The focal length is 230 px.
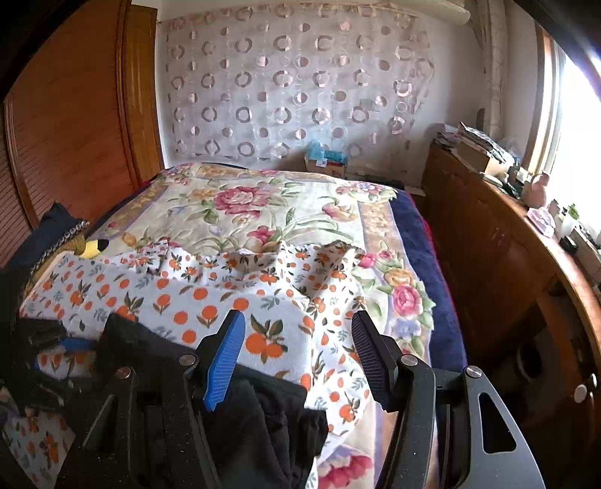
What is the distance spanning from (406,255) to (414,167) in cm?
126.5

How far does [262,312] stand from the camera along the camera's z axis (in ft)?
1.077

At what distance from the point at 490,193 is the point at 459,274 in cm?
50.8

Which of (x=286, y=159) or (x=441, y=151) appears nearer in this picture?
(x=441, y=151)

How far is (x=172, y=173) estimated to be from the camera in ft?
3.898

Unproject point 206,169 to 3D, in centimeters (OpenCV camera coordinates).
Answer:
(-56.2, -52.9, 126.6)

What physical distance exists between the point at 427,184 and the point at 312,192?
110.7 cm

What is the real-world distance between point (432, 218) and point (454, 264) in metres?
0.459

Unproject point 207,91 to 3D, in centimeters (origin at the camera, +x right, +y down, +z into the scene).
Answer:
(-75.7, -135.2, 145.7)

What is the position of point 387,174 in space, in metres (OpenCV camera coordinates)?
(0.730, -0.685, 1.780)

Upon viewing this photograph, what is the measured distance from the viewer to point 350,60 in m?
1.226

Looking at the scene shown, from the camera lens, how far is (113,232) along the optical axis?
2.554 feet

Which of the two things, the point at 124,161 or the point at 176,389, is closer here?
the point at 176,389

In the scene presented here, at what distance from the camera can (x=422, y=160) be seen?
164.8cm

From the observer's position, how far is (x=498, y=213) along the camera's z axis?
84.1cm

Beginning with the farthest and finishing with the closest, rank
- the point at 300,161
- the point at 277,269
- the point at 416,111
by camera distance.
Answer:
the point at 300,161
the point at 416,111
the point at 277,269

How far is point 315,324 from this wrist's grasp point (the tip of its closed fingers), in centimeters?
20.7

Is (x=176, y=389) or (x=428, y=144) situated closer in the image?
(x=176, y=389)

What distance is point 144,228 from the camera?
82.4 cm

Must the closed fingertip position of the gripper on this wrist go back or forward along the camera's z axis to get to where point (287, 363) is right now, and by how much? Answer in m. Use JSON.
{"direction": "forward", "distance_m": 0.144}

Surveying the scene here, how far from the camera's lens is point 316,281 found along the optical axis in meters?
0.706

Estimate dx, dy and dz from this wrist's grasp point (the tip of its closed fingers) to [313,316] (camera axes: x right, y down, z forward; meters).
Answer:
(0.019, 0.051, 0.210)

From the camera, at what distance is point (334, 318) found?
57.2 cm

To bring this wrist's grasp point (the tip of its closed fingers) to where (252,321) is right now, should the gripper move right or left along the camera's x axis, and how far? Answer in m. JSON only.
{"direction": "left", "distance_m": 0.068}

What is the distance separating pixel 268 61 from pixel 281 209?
1.294m

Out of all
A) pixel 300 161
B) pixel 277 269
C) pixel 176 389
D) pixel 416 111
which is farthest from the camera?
pixel 300 161

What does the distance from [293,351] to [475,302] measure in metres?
1.183
